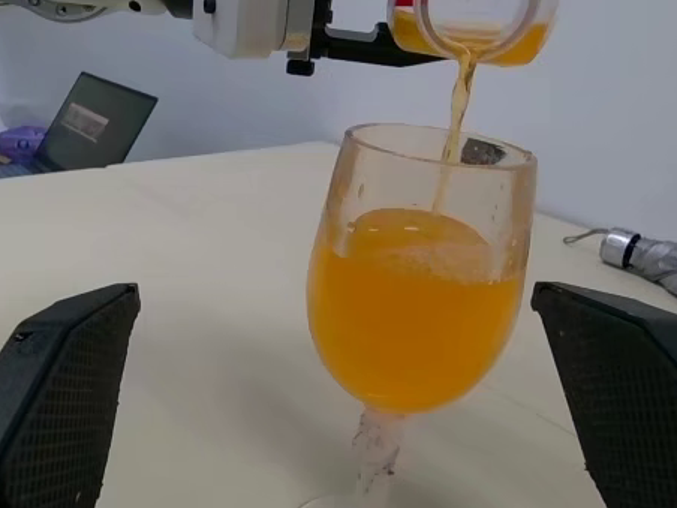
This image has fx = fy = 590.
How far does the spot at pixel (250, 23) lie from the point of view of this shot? ~19.6 centimetres
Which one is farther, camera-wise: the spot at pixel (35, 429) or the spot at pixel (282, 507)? the spot at pixel (282, 507)
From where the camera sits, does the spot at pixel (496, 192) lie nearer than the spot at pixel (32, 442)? no
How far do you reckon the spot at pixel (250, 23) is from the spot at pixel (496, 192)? ~9.9 centimetres
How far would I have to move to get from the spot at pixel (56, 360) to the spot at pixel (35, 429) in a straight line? ~0.9 centimetres
